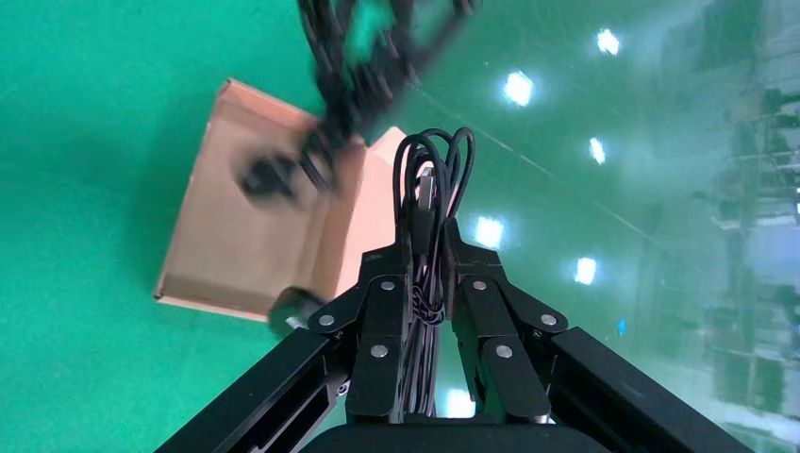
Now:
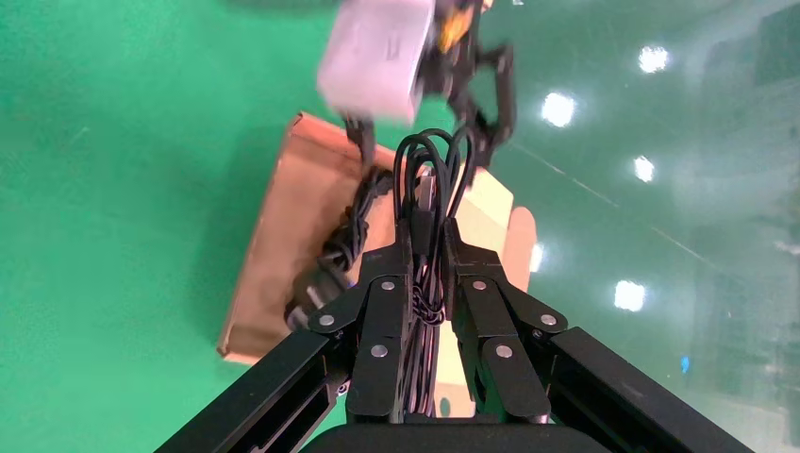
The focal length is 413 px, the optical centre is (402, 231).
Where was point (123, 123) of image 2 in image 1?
[46, 80]
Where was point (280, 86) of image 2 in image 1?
[211, 51]
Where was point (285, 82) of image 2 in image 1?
[216, 47]
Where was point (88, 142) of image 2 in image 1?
[8, 96]
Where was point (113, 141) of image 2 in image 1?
[36, 97]
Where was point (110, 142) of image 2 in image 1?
[33, 98]
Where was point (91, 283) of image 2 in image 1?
[16, 234]
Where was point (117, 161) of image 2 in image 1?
[41, 118]
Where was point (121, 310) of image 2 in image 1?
[49, 260]
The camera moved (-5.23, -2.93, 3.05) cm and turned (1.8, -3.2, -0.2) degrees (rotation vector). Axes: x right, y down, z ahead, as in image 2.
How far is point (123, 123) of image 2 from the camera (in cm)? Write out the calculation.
Match in image 1: (46, 80)
Lens distortion: small
Corrected for the turn = (46, 80) rotated by (-1.8, 3.2, 0.2) degrees = (88, 100)
Shift in x = 88 - 123 = -35 px
Pixels from centre = 88 - 402 = -314 px
Depth = (focal length · move right - pixels from centre · move ahead) / shift = (413 · (-5.23) - (-314) · 3.05) / (-35) = (-2159.99 - (-957.7)) / (-35) = -1202.29 / (-35) = 34.4 cm
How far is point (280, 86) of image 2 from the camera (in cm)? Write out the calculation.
Match in image 1: (211, 51)
Lens distortion: small
Corrected for the turn = (211, 51) rotated by (-1.8, 3.2, 0.2) degrees = (241, 70)
Shift in x = 241 - 280 = -39 px
Pixels from centre = 241 - 402 = -161 px
Depth = (focal length · move right - pixels from centre · move ahead) / shift = (413 · (-5.23) - (-161) · 3.05) / (-39) = (-2159.99 - (-491.05)) / (-39) = -1668.94 / (-39) = 42.8 cm
